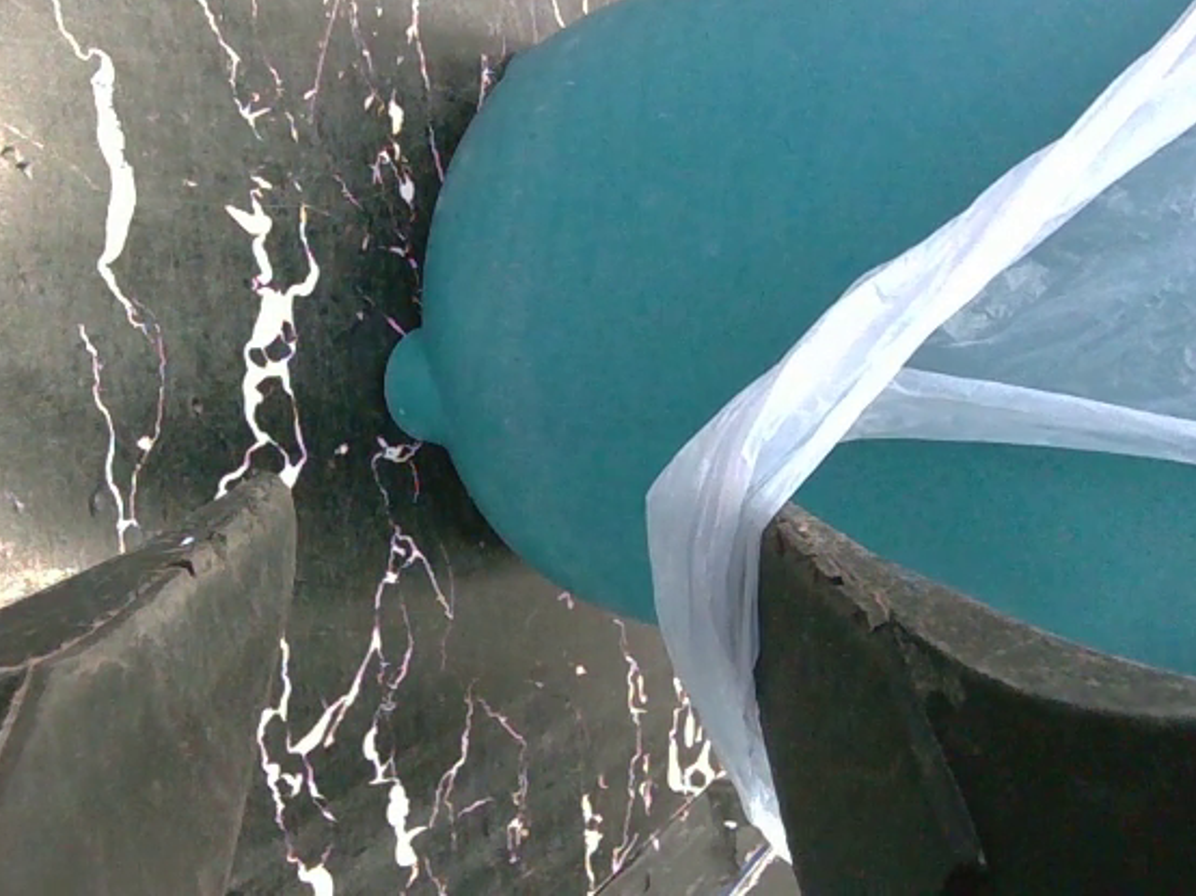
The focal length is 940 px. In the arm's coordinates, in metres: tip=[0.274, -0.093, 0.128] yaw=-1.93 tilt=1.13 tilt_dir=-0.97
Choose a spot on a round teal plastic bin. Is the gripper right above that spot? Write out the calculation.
Round teal plastic bin: at (765, 119)
Where the gripper would land: (131, 445)
Offset right in the picture: about 0.069 m
Offset up in the picture: about 0.071 m
Picture right, in the arm's axes = (cos(yaw), sin(yaw)) = (cos(-1.93), sin(-1.93)) = (-0.352, -0.936)
Picture up, in the arm's axes = (-sin(yaw), cos(yaw)) = (0.936, -0.352)
Move = offset right * picture right + offset up * picture up = 0.069 * (-0.352, -0.936) + 0.071 * (0.936, -0.352) = (0.042, -0.090) m
New position = tip + move = (0.274, -0.093) + (0.042, -0.090) = (0.316, -0.183) m
Distance to move = sqrt(0.042^2 + (-0.090)^2) = 0.099 m
Lined up (within 0.02 m)? 0.099 >= 0.02, so no
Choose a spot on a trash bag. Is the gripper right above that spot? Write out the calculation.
Trash bag: at (1177, 301)
Where the gripper would land: (131, 445)
Offset right in the picture: about 0.079 m
Offset up in the picture: about 0.033 m
Picture right, in the arm's axes = (cos(yaw), sin(yaw)) = (cos(-1.93), sin(-1.93)) = (-0.352, -0.936)
Picture up, in the arm's axes = (-sin(yaw), cos(yaw)) = (0.936, -0.352)
Move = offset right * picture right + offset up * picture up = 0.079 * (-0.352, -0.936) + 0.033 * (0.936, -0.352) = (0.003, -0.086) m
New position = tip + move = (0.274, -0.093) + (0.003, -0.086) = (0.277, -0.179) m
Distance to move = sqrt(0.003^2 + (-0.086)^2) = 0.086 m
Lined up (within 0.02 m)? 0.086 >= 0.02, so no
